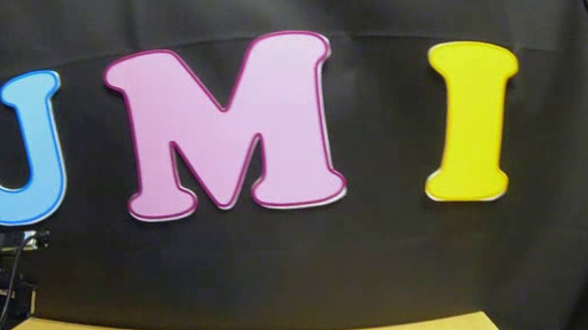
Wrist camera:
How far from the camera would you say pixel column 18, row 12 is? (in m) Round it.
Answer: approx. 0.49 meters
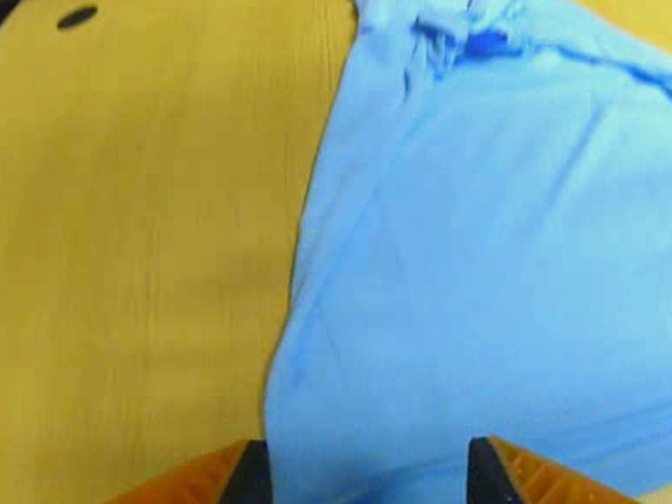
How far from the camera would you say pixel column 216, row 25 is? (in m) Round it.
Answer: approx. 0.48 meters
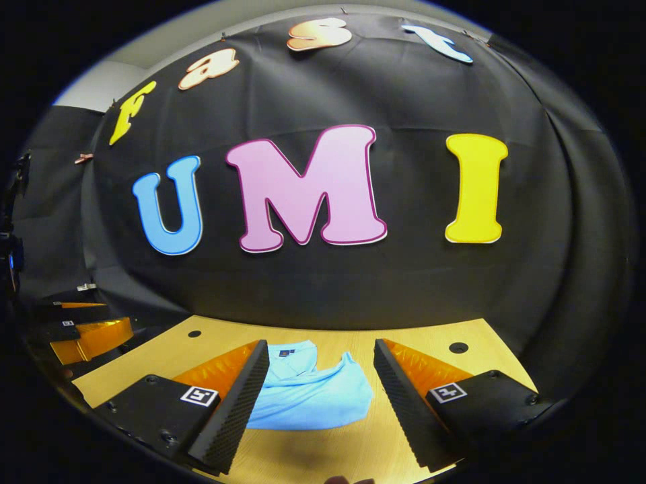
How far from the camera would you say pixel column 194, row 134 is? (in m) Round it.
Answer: approx. 0.46 meters
